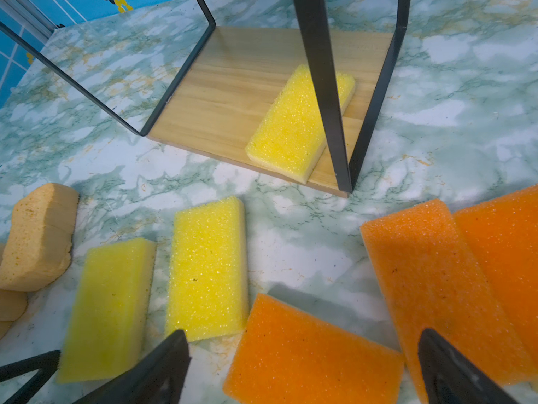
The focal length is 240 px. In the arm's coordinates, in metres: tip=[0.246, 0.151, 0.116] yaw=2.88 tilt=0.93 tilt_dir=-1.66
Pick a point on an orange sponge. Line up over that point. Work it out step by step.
Orange sponge: at (311, 360)
Spot straight below the gripper: (328, 334)
Gap right in the image ≈ -0.013 m
Gap up in the image ≈ -0.016 m
Image right, in the arm's axes = (cos(yaw), sin(yaw)) = (cos(2.88), sin(2.88)) = (-0.966, 0.259)
Image up, in the arm's axes = (-sin(yaw), cos(yaw)) = (-0.259, -0.966)
Move = gap right * image right + gap up * image up = -0.013 * (-0.966, 0.259) + (-0.016) * (-0.259, -0.966) = (0.017, 0.012) m
Goal = tip + move = (0.246, 0.151) + (0.017, 0.012) = (0.263, 0.163) m
Distance to move = sqrt(0.017^2 + 0.012^2) = 0.021 m
Already lined up (within 0.02 m)? 0.021 >= 0.02, so no
